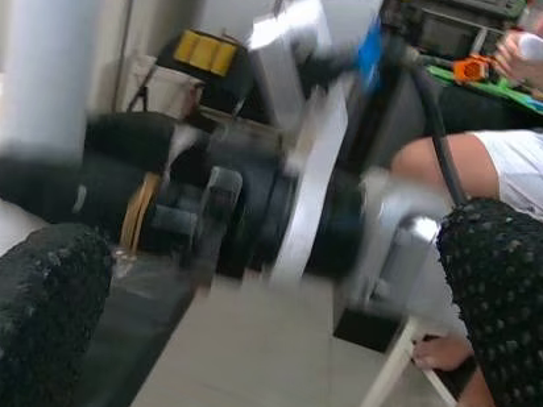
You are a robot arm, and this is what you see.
Checking the spot at pixel (523, 354) against the spot at pixel (182, 196), the farther from the camera turns out to be the spot at pixel (182, 196).
Along the camera's viewing axis, the spot at pixel (178, 194) is 207 mm out.
Comparing the spot at pixel (69, 311) with the spot at pixel (171, 124), the nearer to the camera is the spot at pixel (69, 311).
Checking the spot at pixel (15, 261) against the spot at pixel (305, 268), the farther from the camera turns out to be the spot at pixel (305, 268).
